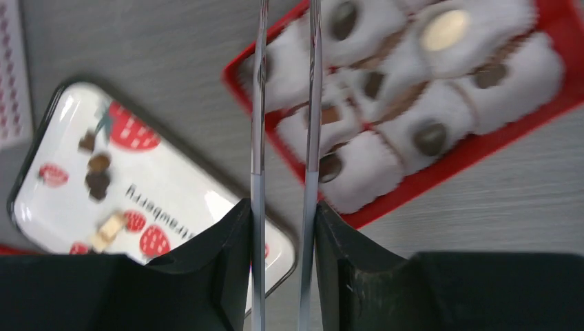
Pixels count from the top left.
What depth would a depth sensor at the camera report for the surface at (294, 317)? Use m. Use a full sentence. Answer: The picture puts the surface at (294, 317) at a depth of 0.420 m.
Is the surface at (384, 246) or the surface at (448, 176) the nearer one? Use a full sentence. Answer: Of the surface at (384, 246) and the surface at (448, 176), nearest the camera position is the surface at (448, 176).
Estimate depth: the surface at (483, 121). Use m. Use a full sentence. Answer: From where the picture was taken, the surface at (483, 121) is about 0.287 m away.
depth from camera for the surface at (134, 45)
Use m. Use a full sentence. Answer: The picture puts the surface at (134, 45) at a depth of 0.328 m.
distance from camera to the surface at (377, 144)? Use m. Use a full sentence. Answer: The depth at the surface at (377, 144) is 0.314 m.
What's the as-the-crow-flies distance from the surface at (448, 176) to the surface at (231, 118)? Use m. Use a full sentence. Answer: A straight line from the surface at (448, 176) to the surface at (231, 118) would be 0.231 m long.
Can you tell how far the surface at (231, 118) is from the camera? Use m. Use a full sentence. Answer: The camera sees the surface at (231, 118) at a depth of 0.340 m.
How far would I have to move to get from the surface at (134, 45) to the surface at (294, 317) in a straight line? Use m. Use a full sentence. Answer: Between the surface at (134, 45) and the surface at (294, 317), the distance is 0.401 m.
